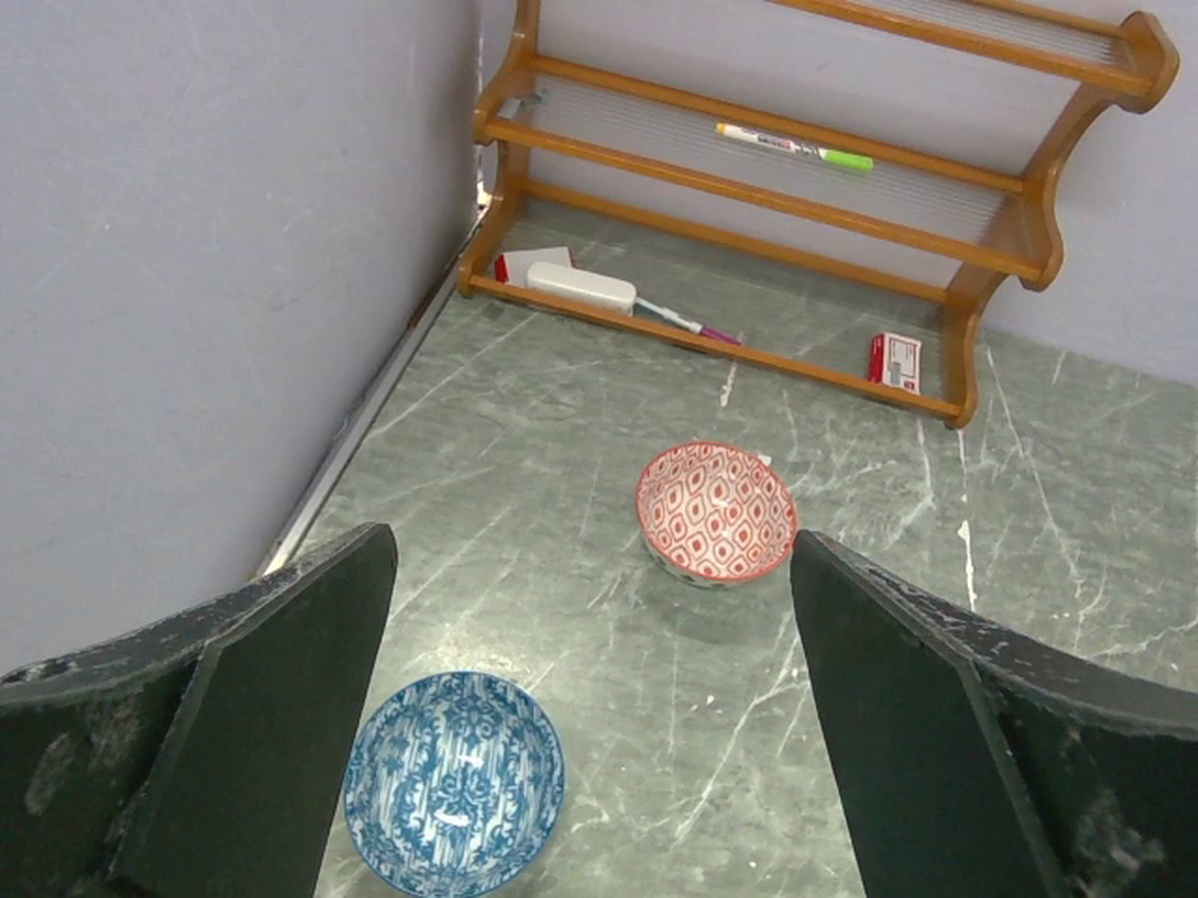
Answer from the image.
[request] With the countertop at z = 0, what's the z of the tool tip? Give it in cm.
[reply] Approximately 35.9cm
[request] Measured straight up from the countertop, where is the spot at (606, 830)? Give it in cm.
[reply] Approximately 0.0cm
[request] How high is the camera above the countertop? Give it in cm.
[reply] Approximately 48.9cm
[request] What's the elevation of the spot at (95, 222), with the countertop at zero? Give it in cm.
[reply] Approximately 27.2cm
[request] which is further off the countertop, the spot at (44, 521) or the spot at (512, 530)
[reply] The spot at (44, 521)
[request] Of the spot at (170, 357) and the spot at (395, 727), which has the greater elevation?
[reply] The spot at (170, 357)
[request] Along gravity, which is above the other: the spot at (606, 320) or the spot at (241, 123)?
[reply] The spot at (241, 123)
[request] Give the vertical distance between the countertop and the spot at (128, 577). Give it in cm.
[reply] Approximately 9.6cm
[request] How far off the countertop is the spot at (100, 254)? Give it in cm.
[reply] Approximately 25.9cm
